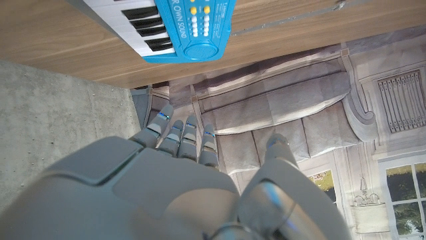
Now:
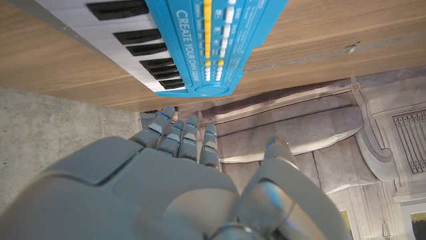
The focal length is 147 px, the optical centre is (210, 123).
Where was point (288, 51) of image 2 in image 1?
[278, 7]
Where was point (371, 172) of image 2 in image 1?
[354, 134]
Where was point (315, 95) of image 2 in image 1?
[306, 63]
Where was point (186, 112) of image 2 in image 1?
[178, 86]
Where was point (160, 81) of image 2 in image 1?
[146, 40]
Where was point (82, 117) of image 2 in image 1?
[69, 91]
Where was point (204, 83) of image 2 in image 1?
[192, 40]
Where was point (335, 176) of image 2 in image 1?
[322, 140]
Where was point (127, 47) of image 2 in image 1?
out of view
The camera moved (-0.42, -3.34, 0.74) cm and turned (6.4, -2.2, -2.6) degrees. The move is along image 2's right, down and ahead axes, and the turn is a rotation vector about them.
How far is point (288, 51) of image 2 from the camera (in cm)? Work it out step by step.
Match in image 1: (278, 7)
Lens distortion: small, but non-square pixels can throw off triangulation
Depth by eye ≈ 27.7 cm
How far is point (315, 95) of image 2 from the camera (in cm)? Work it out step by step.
Match in image 1: (306, 63)
Lens distortion: small, but non-square pixels can throw off triangulation
Depth by eye ≈ 54.9 cm
